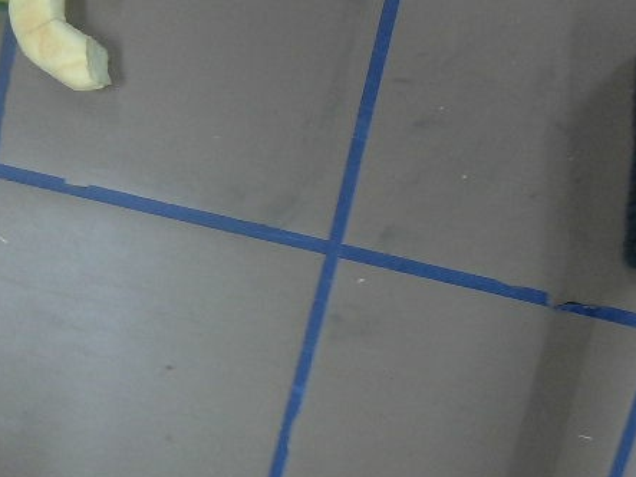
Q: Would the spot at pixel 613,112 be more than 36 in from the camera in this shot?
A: Nope
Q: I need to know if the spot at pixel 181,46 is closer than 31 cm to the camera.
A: Nope
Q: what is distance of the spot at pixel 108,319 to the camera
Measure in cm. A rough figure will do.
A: In this image, the depth of the spot at pixel 108,319 is roughly 47 cm.
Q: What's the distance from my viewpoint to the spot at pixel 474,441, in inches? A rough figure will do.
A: From the viewpoint of this photo, the spot at pixel 474,441 is 18 in away.
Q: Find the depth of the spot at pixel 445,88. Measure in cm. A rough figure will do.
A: The depth of the spot at pixel 445,88 is 45 cm.
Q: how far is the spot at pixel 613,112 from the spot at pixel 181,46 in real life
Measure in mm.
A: From the spot at pixel 181,46 to the spot at pixel 613,112 it is 293 mm.
